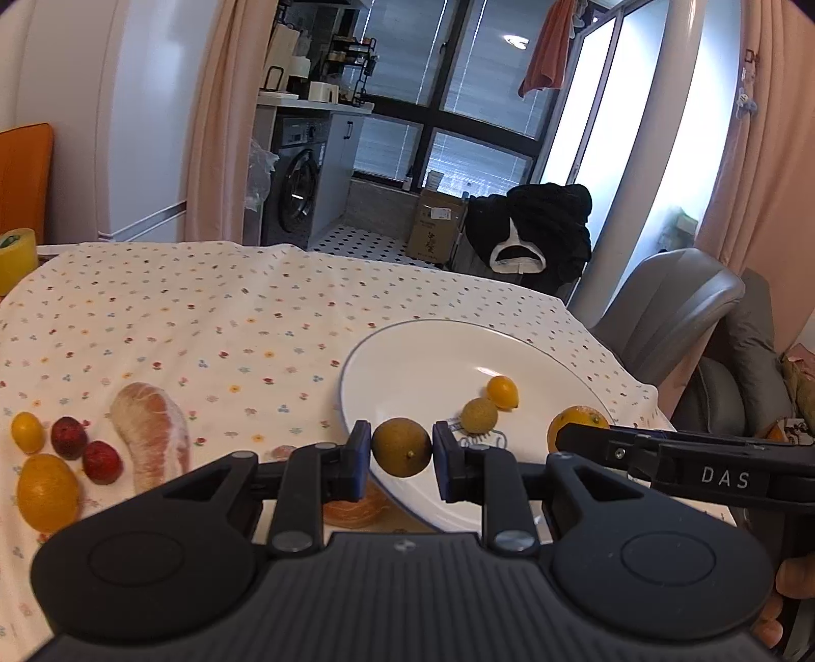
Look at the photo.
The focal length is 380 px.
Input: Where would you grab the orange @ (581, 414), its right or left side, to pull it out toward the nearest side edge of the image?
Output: Right
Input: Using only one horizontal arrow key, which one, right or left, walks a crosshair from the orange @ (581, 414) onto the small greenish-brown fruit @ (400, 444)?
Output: Left
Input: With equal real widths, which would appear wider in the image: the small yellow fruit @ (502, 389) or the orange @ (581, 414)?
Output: The orange
